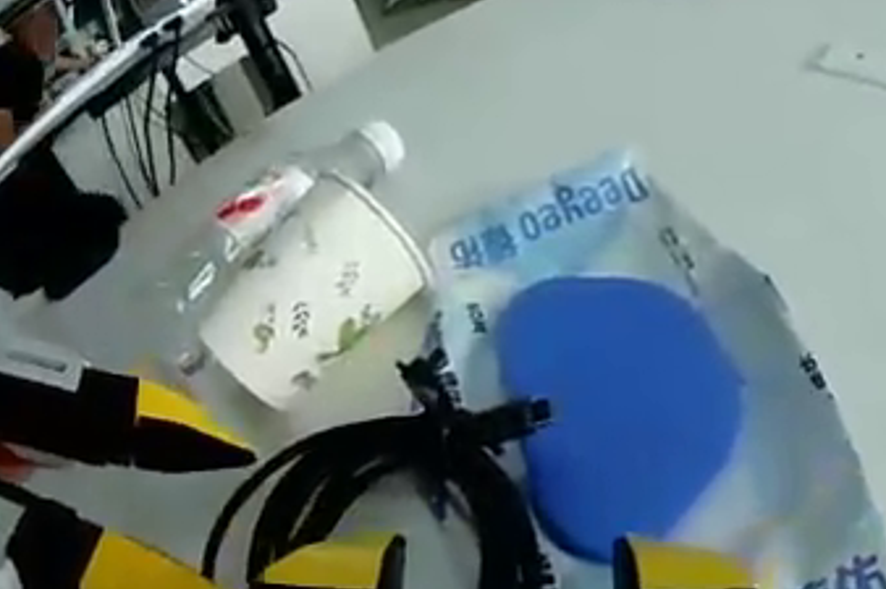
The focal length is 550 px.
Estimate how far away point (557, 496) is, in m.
0.15
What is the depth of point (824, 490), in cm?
12.6
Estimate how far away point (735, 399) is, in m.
0.15
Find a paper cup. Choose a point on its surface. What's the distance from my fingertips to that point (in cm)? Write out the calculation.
Where the fingertips would meet: at (542, 525), depth ≈ 12.8 cm
Paper cup: at (336, 265), depth ≈ 19.2 cm
Forward = object depth - fingertip depth = 19.2 - 12.8 = 6.4 cm
Right of the fingertips ≈ -6.8 cm
Down from the fingertips ≈ -6.8 cm
Straight-line distance = √(forward² + right² + down²) = √(6.4² + (-6.8)² + (-6.8)²) = 11.6 cm
